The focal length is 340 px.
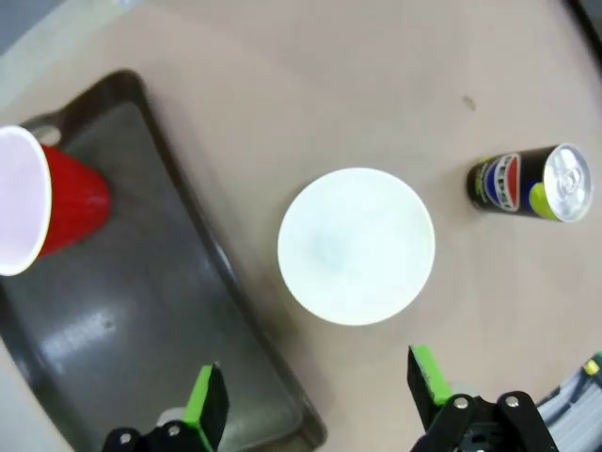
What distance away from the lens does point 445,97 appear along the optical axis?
29.2 centimetres

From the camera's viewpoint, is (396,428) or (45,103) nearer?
(45,103)

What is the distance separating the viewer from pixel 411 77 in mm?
286

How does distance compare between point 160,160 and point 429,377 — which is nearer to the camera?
point 429,377

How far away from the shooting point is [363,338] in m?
0.299

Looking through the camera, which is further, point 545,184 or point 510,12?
point 510,12

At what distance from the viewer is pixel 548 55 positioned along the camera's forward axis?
302 millimetres

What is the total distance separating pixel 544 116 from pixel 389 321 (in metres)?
0.301

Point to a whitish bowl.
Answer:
(356,245)

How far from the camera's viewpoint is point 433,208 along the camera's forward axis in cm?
29.8

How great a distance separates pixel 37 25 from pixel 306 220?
13.39 inches

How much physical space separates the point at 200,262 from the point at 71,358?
0.553 feet

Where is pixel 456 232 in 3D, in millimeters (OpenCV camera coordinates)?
(157, -1, 303)

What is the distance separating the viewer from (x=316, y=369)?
0.295 metres

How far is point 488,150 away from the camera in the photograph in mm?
302

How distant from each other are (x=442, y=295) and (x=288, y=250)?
0.166 metres

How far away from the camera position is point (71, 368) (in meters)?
0.264

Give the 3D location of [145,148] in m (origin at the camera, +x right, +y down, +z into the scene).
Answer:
(-0.121, -0.069, 0.255)
